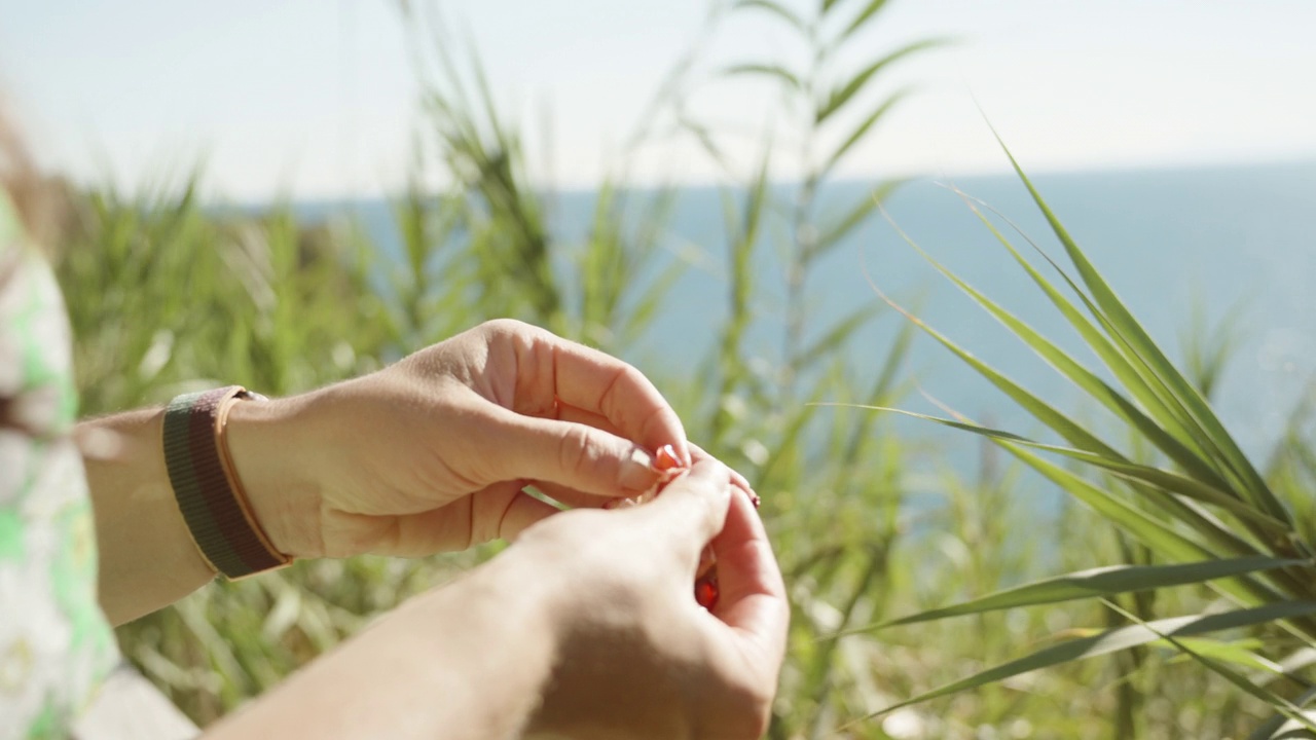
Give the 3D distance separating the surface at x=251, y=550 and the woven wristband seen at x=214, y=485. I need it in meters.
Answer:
0.027
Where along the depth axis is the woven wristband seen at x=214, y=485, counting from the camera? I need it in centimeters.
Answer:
44.7
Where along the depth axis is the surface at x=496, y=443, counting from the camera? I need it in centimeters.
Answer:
40.2
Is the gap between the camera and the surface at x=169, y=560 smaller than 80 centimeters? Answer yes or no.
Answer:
Yes
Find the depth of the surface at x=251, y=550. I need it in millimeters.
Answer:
459
